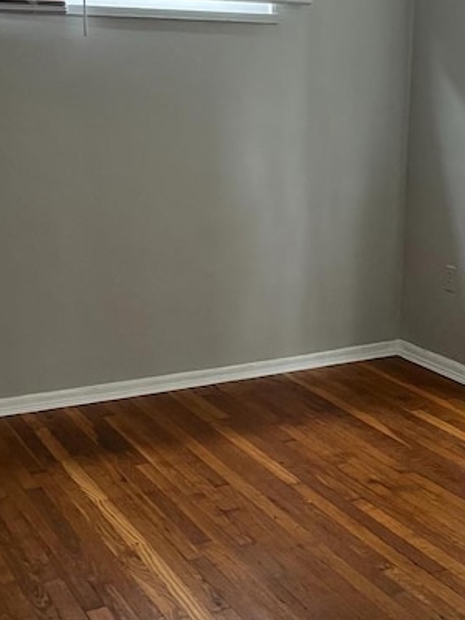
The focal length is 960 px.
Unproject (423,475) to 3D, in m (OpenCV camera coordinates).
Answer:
(0.69, 0.60, 3.41)

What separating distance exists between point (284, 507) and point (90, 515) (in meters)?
0.62

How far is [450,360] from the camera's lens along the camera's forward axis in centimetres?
453

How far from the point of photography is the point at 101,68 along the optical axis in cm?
393

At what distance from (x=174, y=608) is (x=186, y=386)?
1839 mm

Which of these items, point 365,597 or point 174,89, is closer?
point 365,597

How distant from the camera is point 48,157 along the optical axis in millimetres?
3905

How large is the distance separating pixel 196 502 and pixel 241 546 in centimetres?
34

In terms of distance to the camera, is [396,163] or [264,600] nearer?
[264,600]

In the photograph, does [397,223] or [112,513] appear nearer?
[112,513]

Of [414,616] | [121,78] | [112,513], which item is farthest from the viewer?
[121,78]

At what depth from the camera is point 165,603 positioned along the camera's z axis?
2.60 meters

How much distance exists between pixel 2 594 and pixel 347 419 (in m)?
1.74

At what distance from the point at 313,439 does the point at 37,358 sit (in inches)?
47.0

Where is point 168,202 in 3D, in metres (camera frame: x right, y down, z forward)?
(-0.27, -0.46, 4.16)

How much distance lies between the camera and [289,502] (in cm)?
319

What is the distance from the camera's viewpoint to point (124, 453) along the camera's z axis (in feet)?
11.9

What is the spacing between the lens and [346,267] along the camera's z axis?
4.65 metres

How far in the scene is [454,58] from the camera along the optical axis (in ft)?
14.0

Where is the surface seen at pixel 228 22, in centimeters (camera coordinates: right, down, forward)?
(-1, -123, 413)

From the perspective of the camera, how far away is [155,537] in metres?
2.97

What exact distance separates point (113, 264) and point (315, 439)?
1133 mm

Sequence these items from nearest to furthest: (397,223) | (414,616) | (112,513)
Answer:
(414,616) < (112,513) < (397,223)
